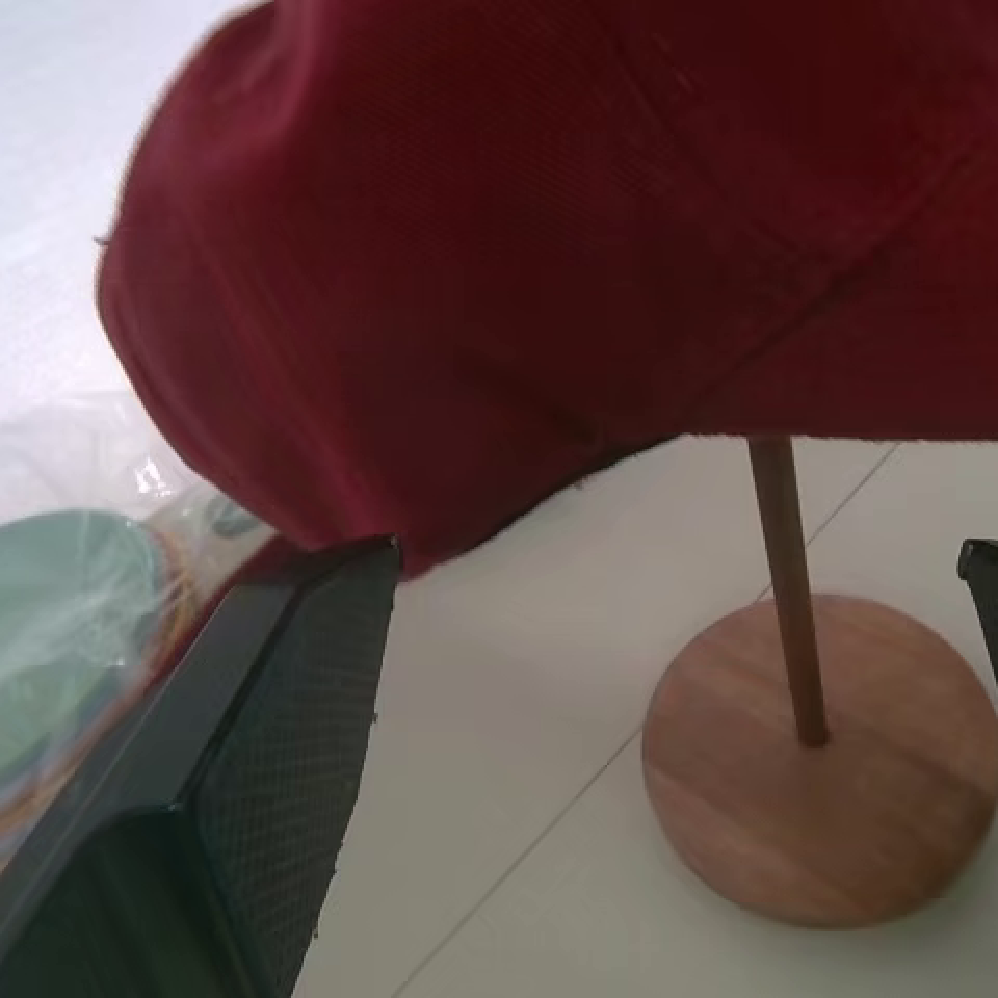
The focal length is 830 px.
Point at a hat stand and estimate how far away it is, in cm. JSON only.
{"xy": [826, 743], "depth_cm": 31.7}
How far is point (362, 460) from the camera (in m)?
0.105
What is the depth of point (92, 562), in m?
0.399
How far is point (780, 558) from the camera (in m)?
0.250
